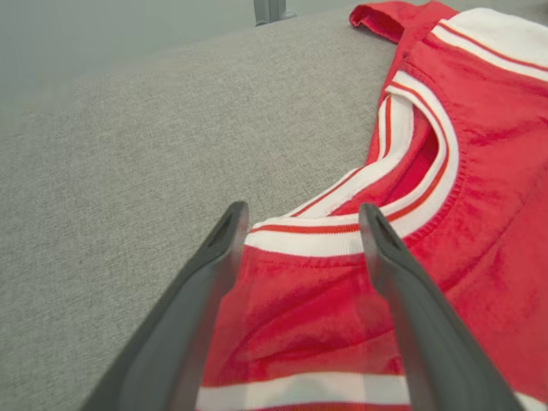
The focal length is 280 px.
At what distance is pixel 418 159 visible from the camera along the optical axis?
0.15 metres

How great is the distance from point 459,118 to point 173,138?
0.603 feet

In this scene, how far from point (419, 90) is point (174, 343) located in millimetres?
183

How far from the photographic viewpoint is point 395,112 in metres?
0.17

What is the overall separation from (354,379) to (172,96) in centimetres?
23.0

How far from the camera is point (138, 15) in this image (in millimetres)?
486

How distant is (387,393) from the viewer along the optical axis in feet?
0.35

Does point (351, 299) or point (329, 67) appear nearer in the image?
point (351, 299)

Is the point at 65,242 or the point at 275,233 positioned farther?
the point at 65,242

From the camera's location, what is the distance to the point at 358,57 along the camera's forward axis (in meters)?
0.24

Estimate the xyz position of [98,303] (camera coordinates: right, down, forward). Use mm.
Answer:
(-86, 48, 141)

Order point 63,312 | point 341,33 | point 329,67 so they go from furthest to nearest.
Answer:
point 341,33 → point 329,67 → point 63,312

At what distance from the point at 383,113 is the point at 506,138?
0.07m

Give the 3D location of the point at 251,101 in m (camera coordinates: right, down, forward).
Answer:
(-0.017, -0.081, 0.214)

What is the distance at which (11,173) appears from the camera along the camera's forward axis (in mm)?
196

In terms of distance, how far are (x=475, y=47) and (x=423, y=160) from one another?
4.48 inches

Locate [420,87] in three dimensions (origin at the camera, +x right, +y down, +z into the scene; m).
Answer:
(0.092, -0.074, 0.165)

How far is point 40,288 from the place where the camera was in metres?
0.15

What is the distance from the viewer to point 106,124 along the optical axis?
21.5 cm

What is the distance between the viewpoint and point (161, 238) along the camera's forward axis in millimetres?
156

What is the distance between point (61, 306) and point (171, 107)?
15.1 centimetres

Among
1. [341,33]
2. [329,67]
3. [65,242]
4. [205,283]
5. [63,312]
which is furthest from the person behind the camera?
[341,33]
